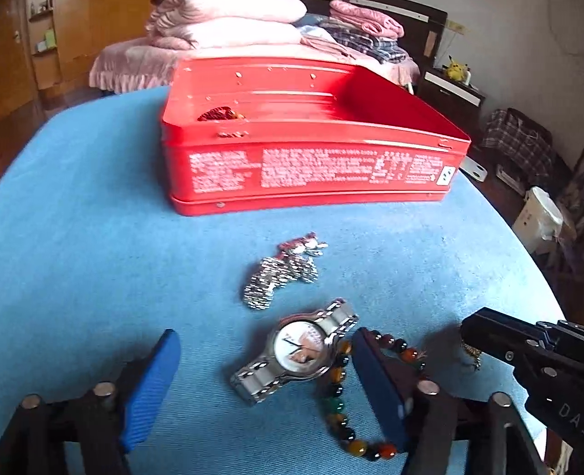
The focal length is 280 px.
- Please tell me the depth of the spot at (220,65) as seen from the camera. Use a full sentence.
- Measured from the camera, the spot at (220,65) is 0.297 m away.
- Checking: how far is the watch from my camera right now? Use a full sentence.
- The camera's distance to the watch comes out to 0.116 m.
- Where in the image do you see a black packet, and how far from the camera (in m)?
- There isn't a black packet in this view.
